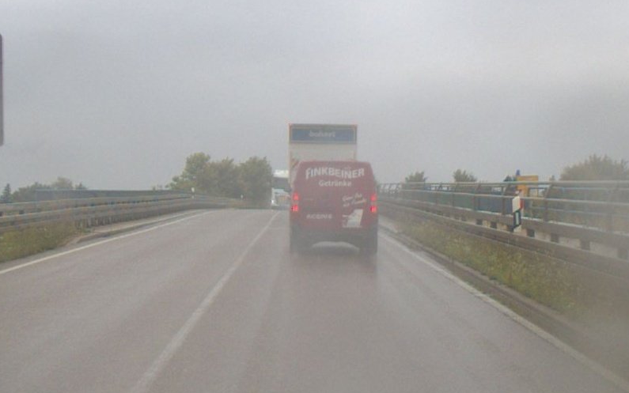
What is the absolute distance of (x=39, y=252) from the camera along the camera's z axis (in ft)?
84.9

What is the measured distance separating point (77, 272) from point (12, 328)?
7.68 meters

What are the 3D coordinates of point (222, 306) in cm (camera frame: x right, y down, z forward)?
(-111, 126, 1547)

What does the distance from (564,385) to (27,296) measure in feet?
29.3

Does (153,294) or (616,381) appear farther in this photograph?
(153,294)

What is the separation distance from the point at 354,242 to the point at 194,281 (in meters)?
7.53

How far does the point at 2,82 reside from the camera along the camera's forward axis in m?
28.6

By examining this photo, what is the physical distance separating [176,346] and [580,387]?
376 centimetres

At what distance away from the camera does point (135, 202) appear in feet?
156

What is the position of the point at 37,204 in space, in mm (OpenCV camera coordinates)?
(-6355, 166, 29414)

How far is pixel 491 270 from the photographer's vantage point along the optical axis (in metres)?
19.7

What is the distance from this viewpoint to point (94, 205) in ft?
125

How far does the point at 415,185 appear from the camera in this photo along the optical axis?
140ft

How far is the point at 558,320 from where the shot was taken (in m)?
13.9

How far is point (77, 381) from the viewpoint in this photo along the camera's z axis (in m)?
9.59

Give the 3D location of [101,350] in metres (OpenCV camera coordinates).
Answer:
(-1.89, 1.30, 11.42)

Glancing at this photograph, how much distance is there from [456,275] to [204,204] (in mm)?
59736

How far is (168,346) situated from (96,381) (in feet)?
6.83

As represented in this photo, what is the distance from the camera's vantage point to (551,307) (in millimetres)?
14922
